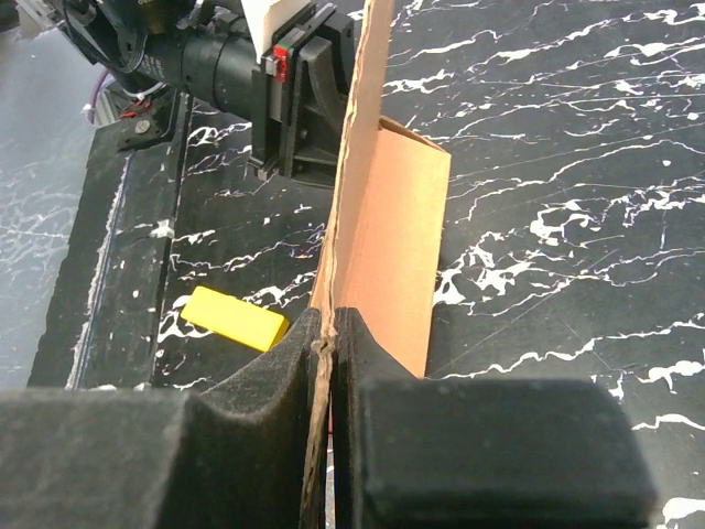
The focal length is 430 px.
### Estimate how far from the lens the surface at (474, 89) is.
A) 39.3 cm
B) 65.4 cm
A

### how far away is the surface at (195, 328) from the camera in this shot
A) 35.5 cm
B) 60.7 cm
A

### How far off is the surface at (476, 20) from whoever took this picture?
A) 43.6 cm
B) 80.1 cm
A

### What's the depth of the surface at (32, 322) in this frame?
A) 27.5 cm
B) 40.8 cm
B

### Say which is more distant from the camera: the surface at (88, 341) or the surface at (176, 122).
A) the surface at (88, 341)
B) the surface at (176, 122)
B

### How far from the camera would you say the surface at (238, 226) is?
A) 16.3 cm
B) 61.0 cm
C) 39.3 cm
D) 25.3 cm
C

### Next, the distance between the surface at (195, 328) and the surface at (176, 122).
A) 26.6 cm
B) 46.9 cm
A

